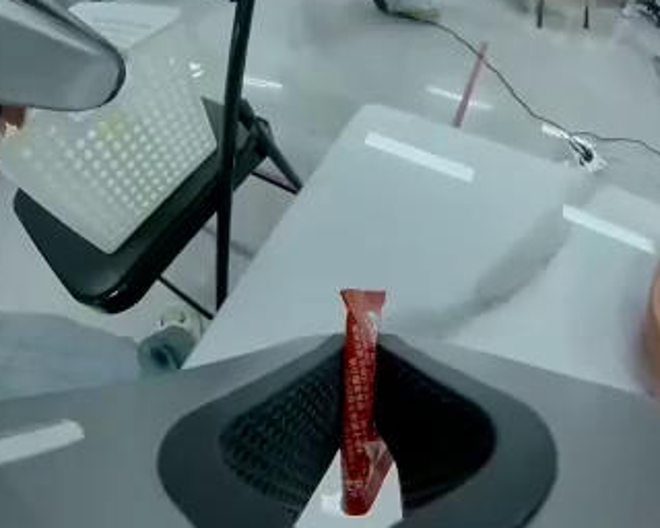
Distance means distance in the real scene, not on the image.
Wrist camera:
From the point at x=636, y=87 to the point at x=436, y=293 it is 191 centimetres.
The point at x=436, y=293 is at a depth of 31 centimetres.
The camera's distance to the point at x=213, y=31 is greater than its distance to the point at x=298, y=293 by 111 centimetres.
From the point at x=139, y=135 to the point at x=298, y=293 it is 25 centimetres.
In camera coordinates, the point at x=345, y=42 has a depth of 127 centimetres.
In the real scene, the point at x=213, y=31 and the point at x=345, y=42 are separated by 82 centimetres, point to point.
